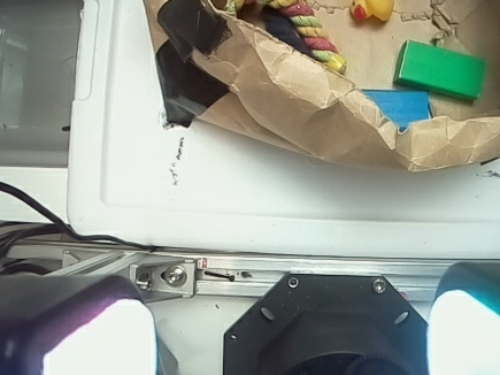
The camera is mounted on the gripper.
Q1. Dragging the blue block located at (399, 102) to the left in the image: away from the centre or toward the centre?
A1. toward the centre

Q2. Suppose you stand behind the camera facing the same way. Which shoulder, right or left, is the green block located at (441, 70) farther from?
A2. left

